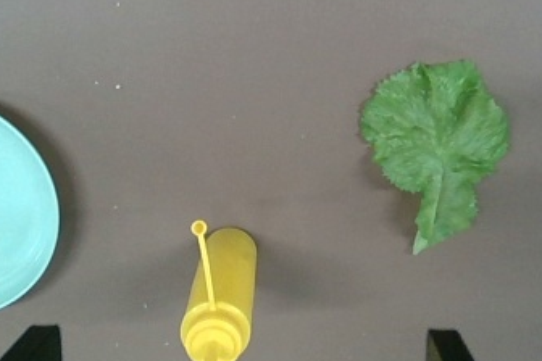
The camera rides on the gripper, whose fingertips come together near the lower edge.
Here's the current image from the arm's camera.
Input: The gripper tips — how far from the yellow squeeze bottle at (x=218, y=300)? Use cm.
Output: From the fingertips, the distance to the yellow squeeze bottle at (x=218, y=300) comes to 26.9 centimetres.
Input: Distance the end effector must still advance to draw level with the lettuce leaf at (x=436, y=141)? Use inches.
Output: The approach depth from the fingertips to the lettuce leaf at (x=436, y=141) is about 14.4 inches.
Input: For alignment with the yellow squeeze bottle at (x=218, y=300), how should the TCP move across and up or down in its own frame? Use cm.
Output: The sideways and vertical offset from the gripper's axis to the yellow squeeze bottle at (x=218, y=300) is 3.6 centimetres to the left and 9.4 centimetres down.
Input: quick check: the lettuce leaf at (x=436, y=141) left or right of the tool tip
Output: From the hand's current position, the lettuce leaf at (x=436, y=141) is to the right.
